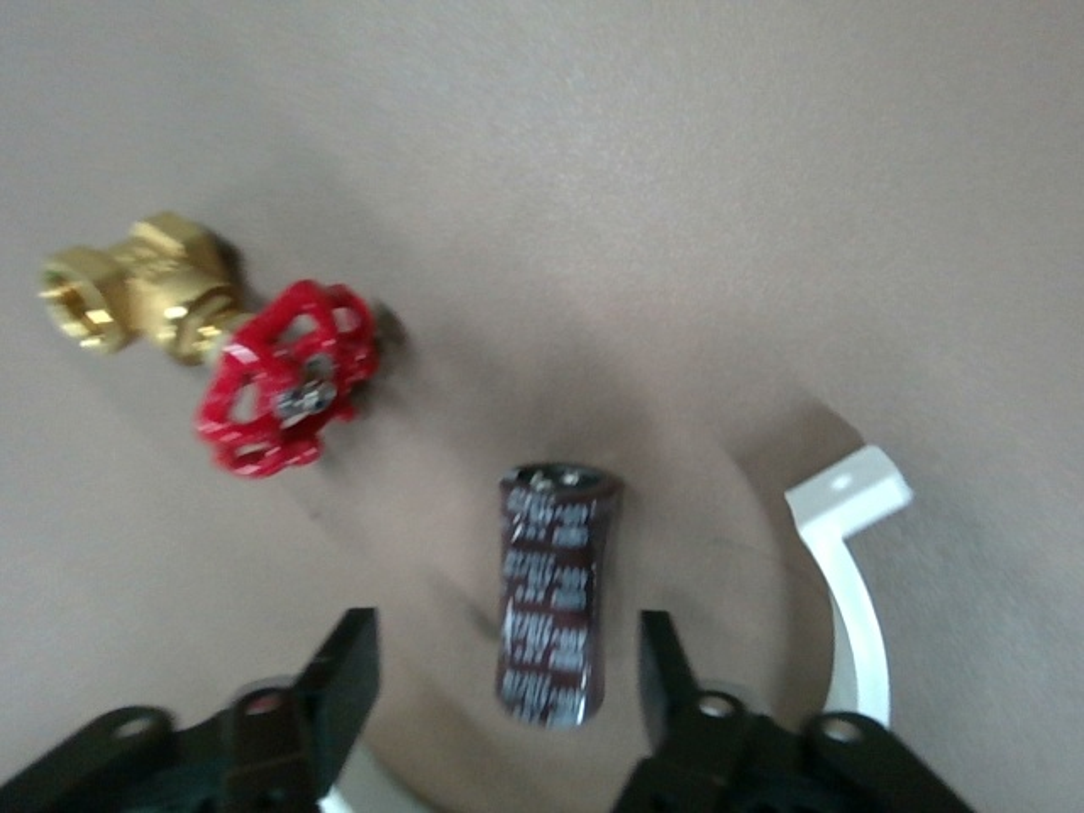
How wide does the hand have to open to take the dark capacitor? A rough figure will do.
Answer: 1 inch
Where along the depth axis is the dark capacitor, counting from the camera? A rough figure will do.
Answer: 6 inches
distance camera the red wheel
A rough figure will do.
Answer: 6 inches
